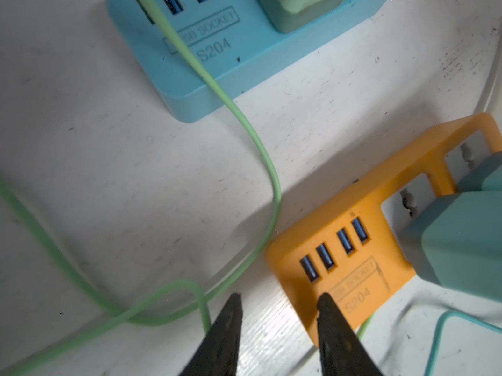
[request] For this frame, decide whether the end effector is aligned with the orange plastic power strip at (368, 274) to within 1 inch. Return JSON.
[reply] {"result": false}
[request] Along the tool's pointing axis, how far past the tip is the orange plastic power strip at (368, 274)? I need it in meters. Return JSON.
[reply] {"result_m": 0.013}
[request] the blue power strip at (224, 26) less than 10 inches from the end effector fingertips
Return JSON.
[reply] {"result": true}
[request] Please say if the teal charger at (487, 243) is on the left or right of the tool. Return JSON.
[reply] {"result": "right"}
